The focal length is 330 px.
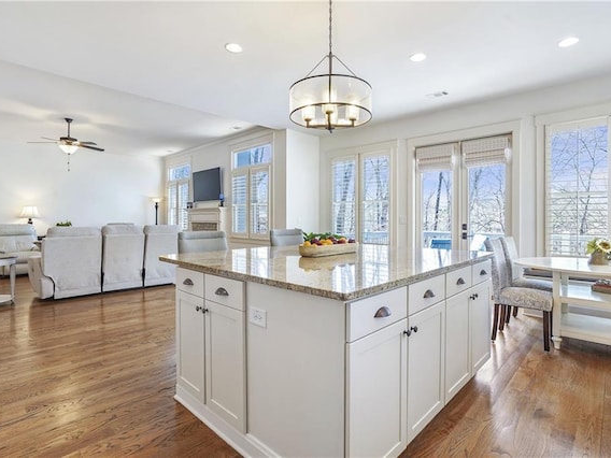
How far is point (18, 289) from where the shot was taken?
5486 millimetres

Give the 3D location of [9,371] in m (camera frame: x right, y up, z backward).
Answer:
(-2.22, -1.07, -2.55)

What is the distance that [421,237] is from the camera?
505cm

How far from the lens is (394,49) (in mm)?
3021

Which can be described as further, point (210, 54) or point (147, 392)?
point (210, 54)

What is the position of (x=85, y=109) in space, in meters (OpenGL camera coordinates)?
(-3.44, 1.88, -5.29)

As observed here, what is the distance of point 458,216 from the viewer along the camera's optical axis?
15.3 ft

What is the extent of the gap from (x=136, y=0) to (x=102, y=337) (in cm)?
292

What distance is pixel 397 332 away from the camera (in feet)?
4.98

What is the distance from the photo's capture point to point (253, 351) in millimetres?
1621

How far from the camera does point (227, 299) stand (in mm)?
1730

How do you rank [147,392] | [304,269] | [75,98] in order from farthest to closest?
[75,98] > [147,392] > [304,269]

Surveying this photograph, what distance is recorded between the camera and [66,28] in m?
2.72

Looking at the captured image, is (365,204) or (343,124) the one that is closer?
(343,124)

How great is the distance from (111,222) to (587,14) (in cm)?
970

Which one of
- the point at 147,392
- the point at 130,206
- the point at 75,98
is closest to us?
the point at 147,392

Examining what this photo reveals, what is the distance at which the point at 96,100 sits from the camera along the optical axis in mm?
4927

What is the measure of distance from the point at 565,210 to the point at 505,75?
1679 millimetres

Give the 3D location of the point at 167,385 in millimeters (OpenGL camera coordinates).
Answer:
(-966, -1097, -2356)

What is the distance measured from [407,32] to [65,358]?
3901 mm

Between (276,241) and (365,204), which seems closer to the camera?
(276,241)

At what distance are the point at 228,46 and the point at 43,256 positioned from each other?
375cm

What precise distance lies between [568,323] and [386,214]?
2.84 metres
